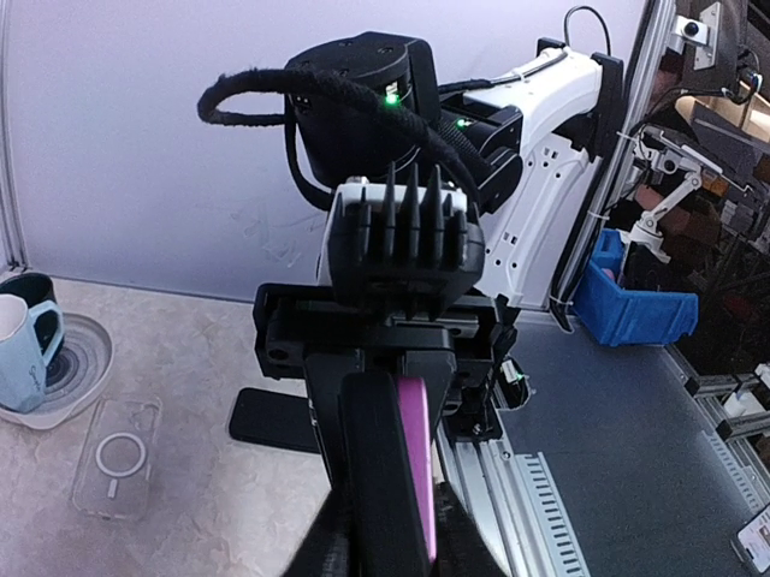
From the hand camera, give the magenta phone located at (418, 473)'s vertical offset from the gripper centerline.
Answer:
1.4 cm up.
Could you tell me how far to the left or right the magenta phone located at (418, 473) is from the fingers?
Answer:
0.6 cm right.
